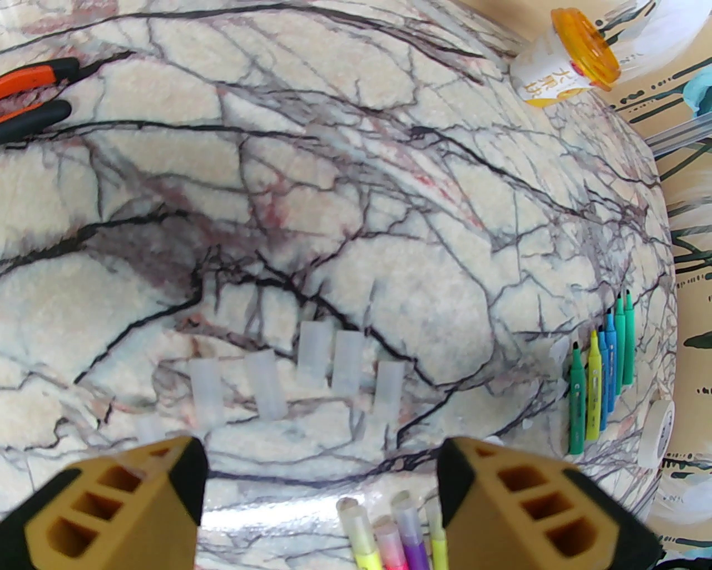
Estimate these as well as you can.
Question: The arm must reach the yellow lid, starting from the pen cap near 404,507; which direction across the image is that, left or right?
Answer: Right.

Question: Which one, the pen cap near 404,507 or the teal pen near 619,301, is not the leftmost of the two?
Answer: The teal pen.

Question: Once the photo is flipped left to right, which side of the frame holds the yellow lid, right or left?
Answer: Left.

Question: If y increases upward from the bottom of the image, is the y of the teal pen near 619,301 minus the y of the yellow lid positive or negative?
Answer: Negative.

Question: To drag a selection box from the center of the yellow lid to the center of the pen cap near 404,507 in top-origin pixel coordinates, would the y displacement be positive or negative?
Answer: Positive.

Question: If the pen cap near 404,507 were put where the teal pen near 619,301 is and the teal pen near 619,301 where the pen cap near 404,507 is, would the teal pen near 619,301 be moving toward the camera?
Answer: Yes.

